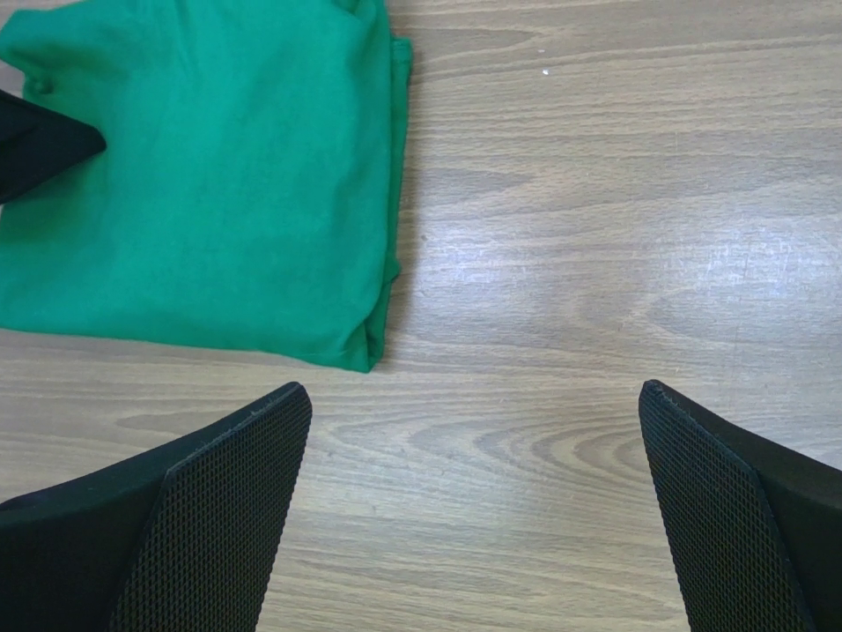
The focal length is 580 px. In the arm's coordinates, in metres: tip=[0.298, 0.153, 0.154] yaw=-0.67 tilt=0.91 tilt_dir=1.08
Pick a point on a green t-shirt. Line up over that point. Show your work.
Green t-shirt: at (191, 199)
Where the gripper would land: (547, 367)
Offset right in the picture ≈ -0.175 m
Offset up in the picture ≈ 0.087 m
Picture right, in the arm's axes = (cos(yaw), sin(yaw)) = (cos(-0.67), sin(-0.67)) = (0.784, -0.621)
Picture up, in the arm's axes = (-sin(yaw), cos(yaw)) = (0.621, 0.784)
Move = offset right × picture right + offset up × picture up = -0.175 × (0.784, -0.621) + 0.087 × (0.621, 0.784) = (-0.083, 0.177) m
Target = tip + move = (0.298, 0.153) + (-0.083, 0.177) = (0.215, 0.330) m
Length of the move = √((-0.083)² + 0.177²) = 0.195 m
Already lined up (within 0.02 m)? 0.195 ≥ 0.02, so no
